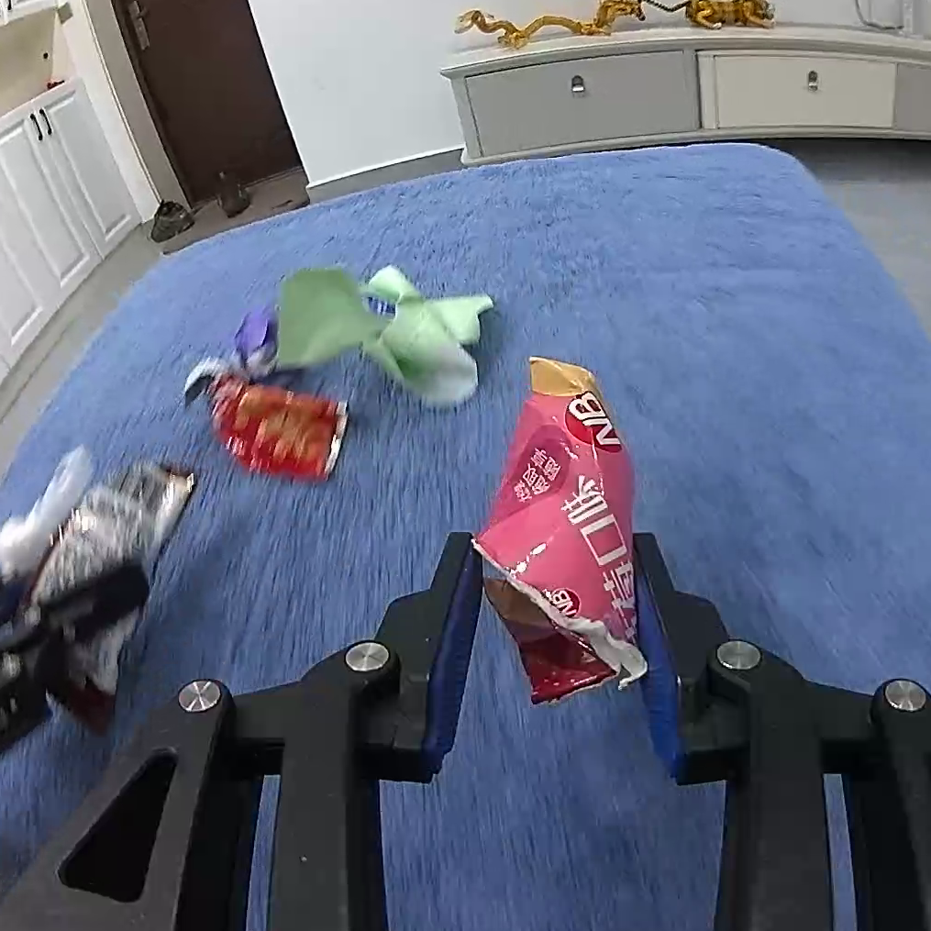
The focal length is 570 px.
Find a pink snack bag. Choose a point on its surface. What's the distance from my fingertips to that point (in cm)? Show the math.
Where the fingertips would meet: pixel (555, 564), depth ≈ 12.9 cm
Pink snack bag: pixel (574, 504), depth ≈ 10.7 cm
Ahead = object depth - fingertip depth = 10.7 - 12.9 = -2.2 cm
Right of the fingertips ≈ 0.3 cm
Down from the fingertips ≈ -1.8 cm
Distance = sqrt(ahead^2 + right^2 + down^2) = sqrt((-2.2)^2 + 0.3^2 + (-1.8)^2) = 2.9 cm
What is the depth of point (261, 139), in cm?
206.0
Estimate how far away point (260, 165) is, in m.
2.145
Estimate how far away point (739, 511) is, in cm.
17.5
